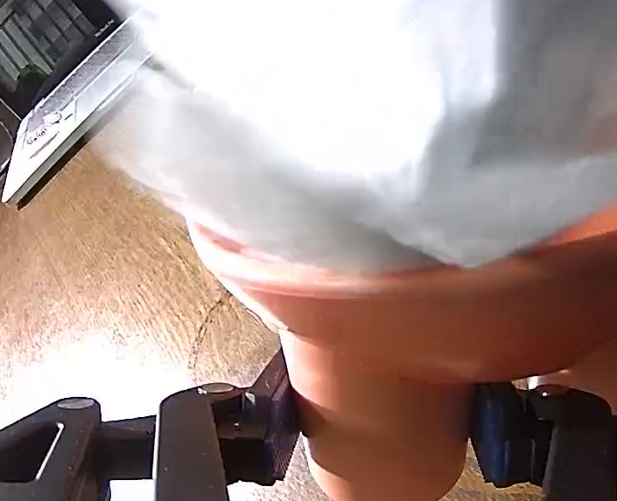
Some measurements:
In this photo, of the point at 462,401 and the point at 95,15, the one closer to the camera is the point at 462,401.
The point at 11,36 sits 0.718 m from the camera.
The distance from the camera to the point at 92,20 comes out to 0.737 m.
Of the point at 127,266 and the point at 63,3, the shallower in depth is the point at 127,266.
